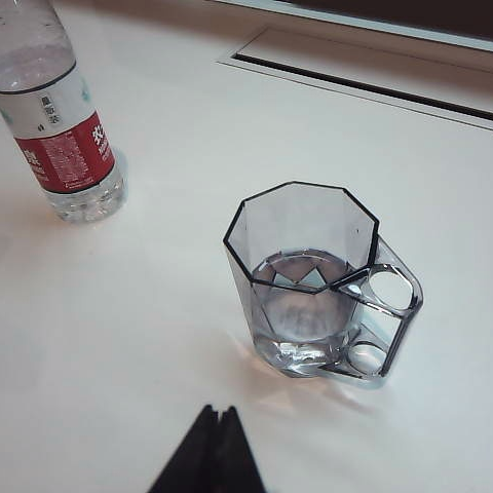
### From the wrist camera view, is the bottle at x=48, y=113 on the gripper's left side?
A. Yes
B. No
A

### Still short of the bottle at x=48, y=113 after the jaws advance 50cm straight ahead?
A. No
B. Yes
A

